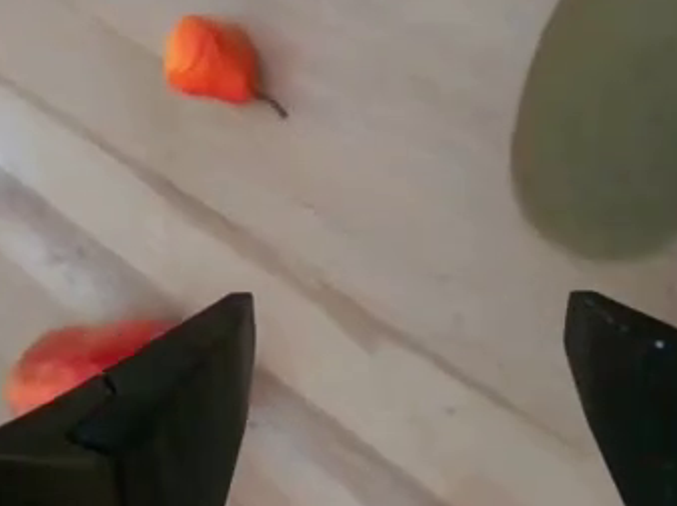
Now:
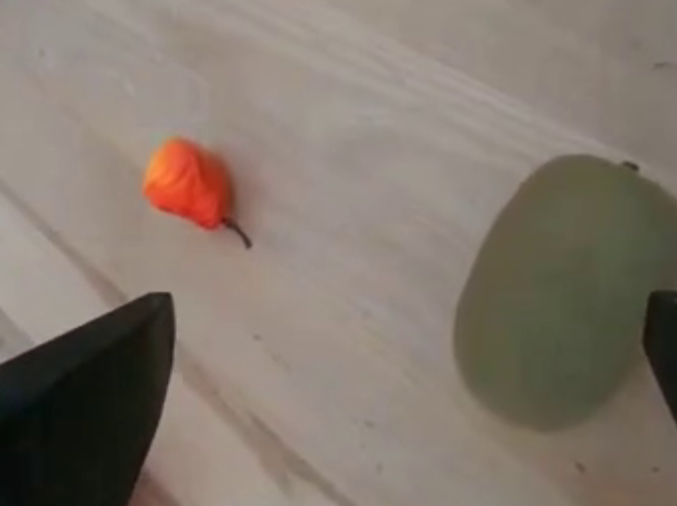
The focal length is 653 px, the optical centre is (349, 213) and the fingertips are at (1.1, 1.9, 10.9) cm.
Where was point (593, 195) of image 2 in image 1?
out of view
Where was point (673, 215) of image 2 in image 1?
out of view
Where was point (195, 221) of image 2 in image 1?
[224, 99]
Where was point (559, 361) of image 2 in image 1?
[633, 185]
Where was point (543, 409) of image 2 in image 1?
[621, 237]
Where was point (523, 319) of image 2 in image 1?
[585, 143]
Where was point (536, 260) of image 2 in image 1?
[593, 75]
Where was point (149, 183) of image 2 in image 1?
[170, 69]
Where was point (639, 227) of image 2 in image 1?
out of view
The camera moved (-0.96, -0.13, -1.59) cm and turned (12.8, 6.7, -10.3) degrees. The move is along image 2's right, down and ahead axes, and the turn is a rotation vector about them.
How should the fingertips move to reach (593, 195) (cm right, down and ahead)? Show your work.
Match in image 1: out of view, so can't triangulate
Depth ≈ 16.3 cm
Right of the camera = (x - centre x) · depth / focal length = (593 - 349) · 16.3 / 653 = 6.1 cm
Down from the camera = (y - centre y) · depth / focal length = (195 - 213) · 16.3 / 653 = -0.4 cm
Offset = (right, down, depth) - fingertips = (6.1, -0.4, 16.3) - (1.1, 1.9, 10.9) = (5.0, -2.3, 5.4) cm
Between the fingers? no
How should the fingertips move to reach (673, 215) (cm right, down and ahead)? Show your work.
Match in image 1: out of view, so can't triangulate
Depth ≈ 15.7 cm
Right of the camera = (x - centre x) · depth / focal length = (673 - 349) · 15.7 / 653 = 7.8 cm
Down from the camera = (y - centre y) · depth / focal length = (215 - 213) · 15.7 / 653 = 0.0 cm
Offset = (right, down, depth) - fingertips = (7.8, 0.0, 15.7) - (1.1, 1.9, 10.9) = (6.7, -1.9, 4.8) cm
Between the fingers? no
